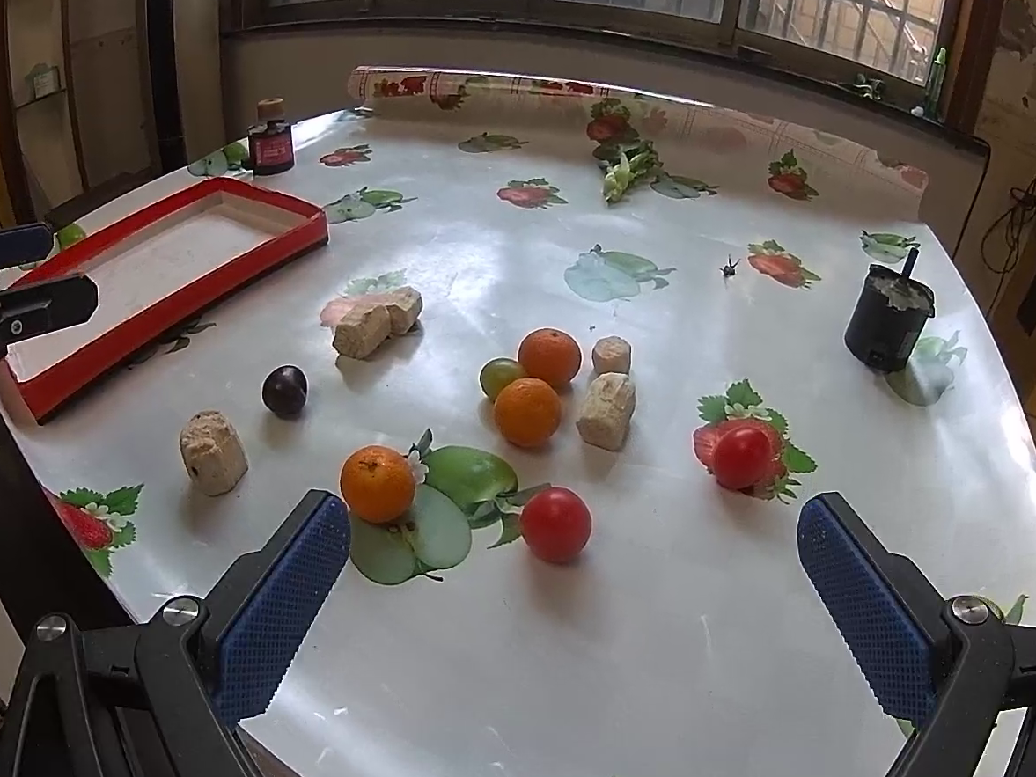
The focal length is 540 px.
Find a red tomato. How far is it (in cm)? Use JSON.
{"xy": [554, 522], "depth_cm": 21.5}
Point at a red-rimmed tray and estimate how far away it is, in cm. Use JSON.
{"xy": [212, 236], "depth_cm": 42.9}
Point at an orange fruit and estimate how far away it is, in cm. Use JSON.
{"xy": [378, 486], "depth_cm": 21.8}
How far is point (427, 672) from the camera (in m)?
0.176
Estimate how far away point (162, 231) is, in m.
0.433
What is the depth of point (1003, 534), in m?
0.234
